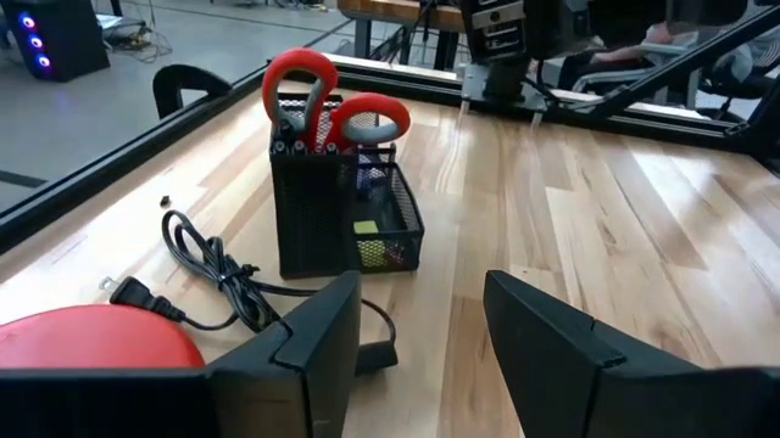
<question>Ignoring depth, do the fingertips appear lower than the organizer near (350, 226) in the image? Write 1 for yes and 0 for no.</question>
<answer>1.</answer>
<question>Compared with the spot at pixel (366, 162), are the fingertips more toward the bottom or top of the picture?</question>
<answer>Bottom.</answer>
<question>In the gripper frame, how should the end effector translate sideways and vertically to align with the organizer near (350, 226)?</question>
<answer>4cm left, then 4cm down.</answer>
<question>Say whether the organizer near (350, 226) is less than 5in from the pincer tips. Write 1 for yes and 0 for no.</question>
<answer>0</answer>
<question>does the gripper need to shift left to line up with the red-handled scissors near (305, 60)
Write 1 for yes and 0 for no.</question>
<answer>1</answer>
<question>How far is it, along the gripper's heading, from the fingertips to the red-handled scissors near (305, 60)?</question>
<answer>11cm.</answer>
